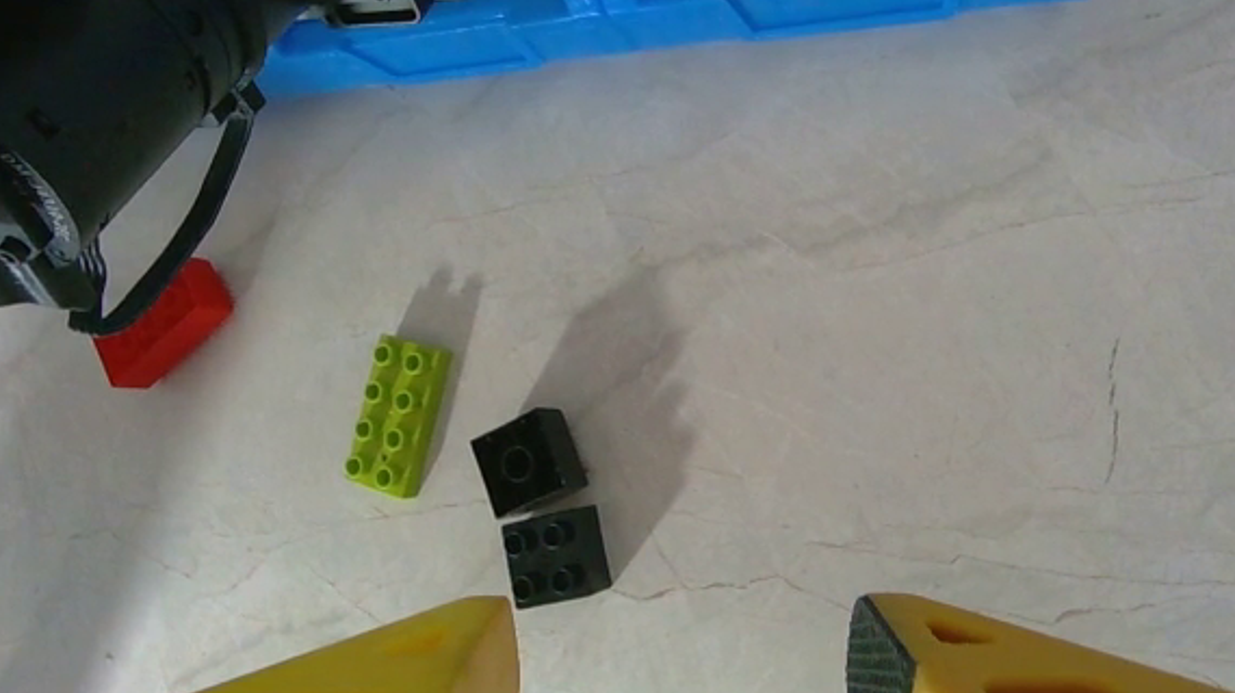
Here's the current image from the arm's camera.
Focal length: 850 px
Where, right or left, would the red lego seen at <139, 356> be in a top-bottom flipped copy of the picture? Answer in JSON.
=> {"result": "left"}
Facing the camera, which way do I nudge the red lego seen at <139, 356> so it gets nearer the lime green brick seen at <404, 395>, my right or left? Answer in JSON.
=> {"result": "left"}
